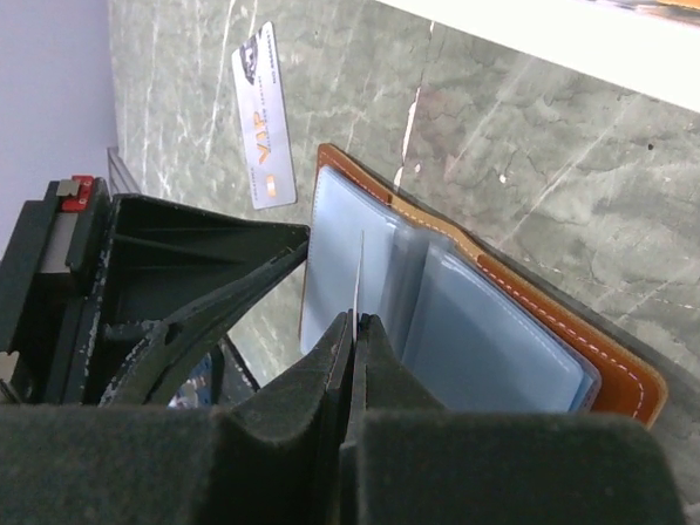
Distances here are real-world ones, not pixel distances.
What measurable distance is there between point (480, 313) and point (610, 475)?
120mm

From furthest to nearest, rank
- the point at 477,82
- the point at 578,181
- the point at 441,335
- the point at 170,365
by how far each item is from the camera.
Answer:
the point at 170,365 → the point at 441,335 → the point at 477,82 → the point at 578,181

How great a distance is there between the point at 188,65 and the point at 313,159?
17.7 centimetres

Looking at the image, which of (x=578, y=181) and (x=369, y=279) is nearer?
(x=578, y=181)

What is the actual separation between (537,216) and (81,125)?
630 millimetres

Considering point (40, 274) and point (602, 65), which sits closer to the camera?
point (602, 65)

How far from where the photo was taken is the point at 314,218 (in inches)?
8.51

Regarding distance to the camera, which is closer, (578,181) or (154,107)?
(578,181)

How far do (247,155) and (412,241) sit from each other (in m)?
0.152

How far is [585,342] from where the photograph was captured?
0.402 ft

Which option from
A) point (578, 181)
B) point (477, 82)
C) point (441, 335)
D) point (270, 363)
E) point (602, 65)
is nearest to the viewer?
point (602, 65)

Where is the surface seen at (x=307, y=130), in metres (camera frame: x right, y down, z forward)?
(-0.018, -0.059, 0.227)

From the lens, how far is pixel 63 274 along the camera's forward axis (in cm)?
16.5

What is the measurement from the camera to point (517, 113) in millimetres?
132

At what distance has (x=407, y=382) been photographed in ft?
0.298

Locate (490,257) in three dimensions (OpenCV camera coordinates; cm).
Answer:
(4.1, -0.2, 14.7)

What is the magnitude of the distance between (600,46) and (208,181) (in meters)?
0.317

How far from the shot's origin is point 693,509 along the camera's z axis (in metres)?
0.109

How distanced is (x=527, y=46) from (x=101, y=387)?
0.491 feet

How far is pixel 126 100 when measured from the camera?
0.537 metres

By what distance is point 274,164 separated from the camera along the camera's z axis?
259 mm

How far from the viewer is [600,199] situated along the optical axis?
11.6 centimetres

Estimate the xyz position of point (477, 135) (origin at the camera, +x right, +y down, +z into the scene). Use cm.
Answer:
(3.7, -3.7, 14.5)
